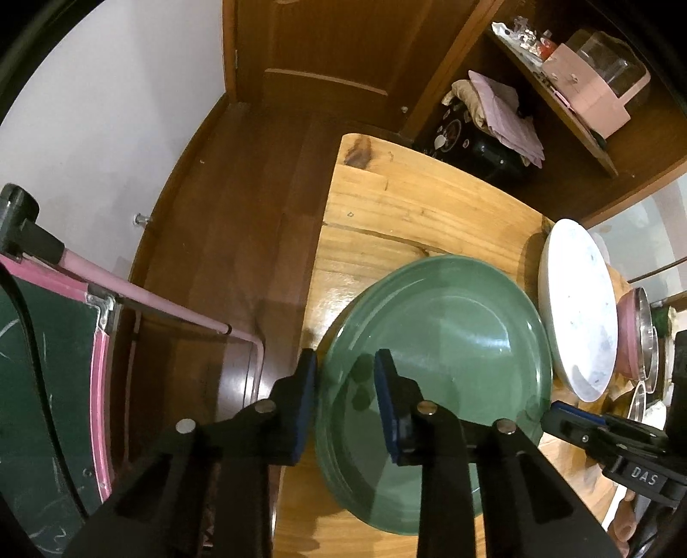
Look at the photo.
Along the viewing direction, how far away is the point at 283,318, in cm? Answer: about 78 centimeters
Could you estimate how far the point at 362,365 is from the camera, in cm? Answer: about 13 centimeters
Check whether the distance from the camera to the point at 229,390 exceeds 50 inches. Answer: no
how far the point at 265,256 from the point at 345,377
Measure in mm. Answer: about 743 millimeters
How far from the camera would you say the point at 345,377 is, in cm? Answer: about 12 centimeters
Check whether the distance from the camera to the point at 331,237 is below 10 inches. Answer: yes
